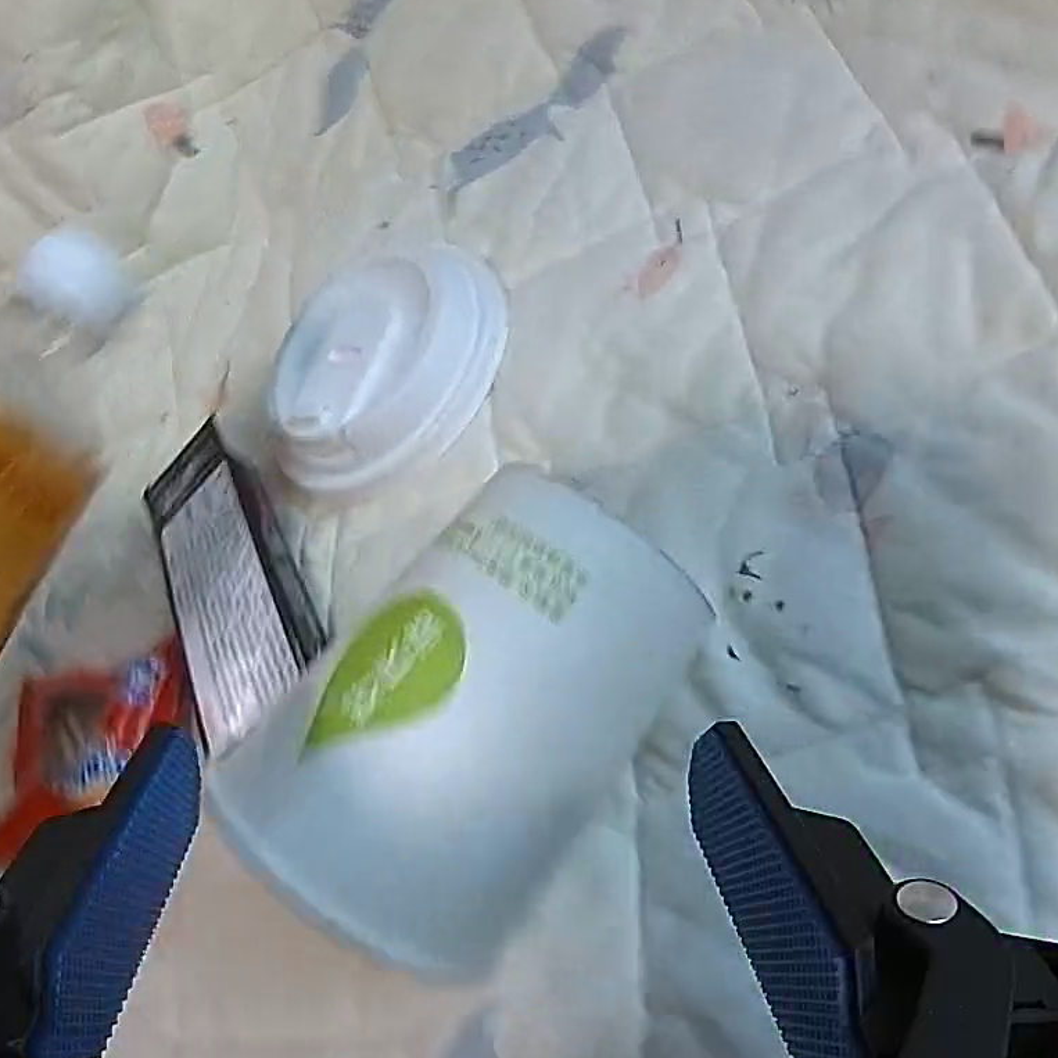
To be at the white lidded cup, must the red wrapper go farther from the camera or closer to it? closer
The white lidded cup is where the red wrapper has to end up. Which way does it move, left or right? right
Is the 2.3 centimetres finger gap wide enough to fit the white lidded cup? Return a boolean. false
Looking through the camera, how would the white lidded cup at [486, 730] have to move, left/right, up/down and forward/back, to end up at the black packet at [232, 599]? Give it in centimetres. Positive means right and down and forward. (-6.9, -1.0, 11.3)
